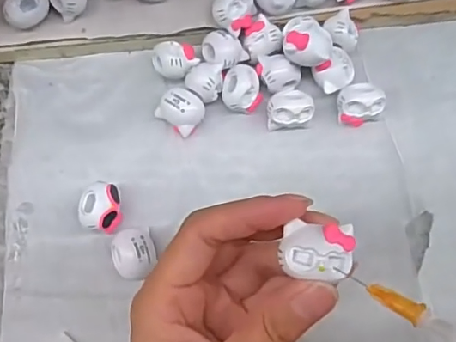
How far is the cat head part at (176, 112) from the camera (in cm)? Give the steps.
Endpoints: (162, 95), (200, 123)
Real size ≈ 2.6 cm
Size in pixels = √((200 - 162)² + (123 - 95)²) = 47 px
Focal length ≈ 500 px
Depth = focal length × real size / size in pixels = 500 × 2.6 / 47 = 27.7 cm
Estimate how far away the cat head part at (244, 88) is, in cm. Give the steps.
Endpoints: (241, 63), (241, 112)
Real size ≈ 2.7 cm
Size in pixels = 112 - 63 = 49 px
Depth = focal length × real size / size in pixels = 500 × 2.7 / 49 = 27.6 cm
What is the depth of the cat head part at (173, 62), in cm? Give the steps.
Endpoints: (151, 60), (200, 60)
Real size ≈ 2.8 cm
Size in pixels = 200 - 151 = 49 px
Depth = focal length × real size / size in pixels = 500 × 2.8 / 49 = 28.6 cm
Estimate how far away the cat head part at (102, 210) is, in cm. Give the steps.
Endpoints: (105, 182), (105, 233)
Real size ≈ 2.6 cm
Size in pixels = 233 - 182 = 51 px
Depth = focal length × real size / size in pixels = 500 × 2.6 / 51 = 25.5 cm
